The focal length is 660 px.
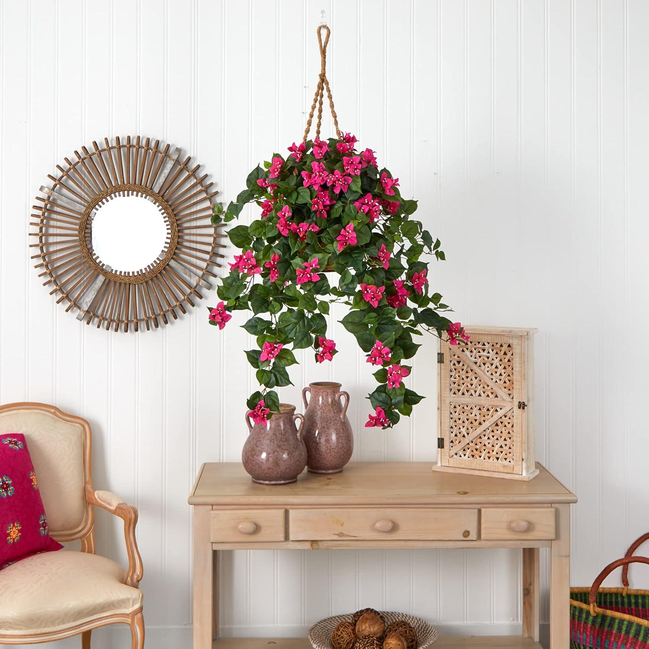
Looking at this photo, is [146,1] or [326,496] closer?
[326,496]

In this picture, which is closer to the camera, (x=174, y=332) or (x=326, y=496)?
(x=326, y=496)

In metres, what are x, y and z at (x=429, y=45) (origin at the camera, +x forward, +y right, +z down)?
(2.35, 0.37, -0.99)

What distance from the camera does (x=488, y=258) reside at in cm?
239

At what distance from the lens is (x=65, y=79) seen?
2.31m

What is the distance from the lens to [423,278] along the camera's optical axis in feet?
6.10

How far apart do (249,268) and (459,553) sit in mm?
1370

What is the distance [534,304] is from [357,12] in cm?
122

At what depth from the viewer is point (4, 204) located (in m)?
2.31

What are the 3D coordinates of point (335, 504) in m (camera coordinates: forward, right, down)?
(1.92, 0.03, 0.53)

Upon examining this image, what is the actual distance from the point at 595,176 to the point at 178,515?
6.36 ft

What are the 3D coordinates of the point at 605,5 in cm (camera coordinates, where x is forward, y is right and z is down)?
(237, 101, -115)

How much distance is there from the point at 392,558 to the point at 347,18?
194 cm

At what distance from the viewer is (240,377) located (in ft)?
7.75

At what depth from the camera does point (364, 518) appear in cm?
193

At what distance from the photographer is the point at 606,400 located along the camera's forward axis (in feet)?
7.90

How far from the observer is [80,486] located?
7.36 ft

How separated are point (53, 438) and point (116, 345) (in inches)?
14.9

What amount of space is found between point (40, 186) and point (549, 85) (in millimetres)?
1847

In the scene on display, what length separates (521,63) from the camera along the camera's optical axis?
2.37 metres

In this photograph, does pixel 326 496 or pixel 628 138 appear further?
pixel 628 138
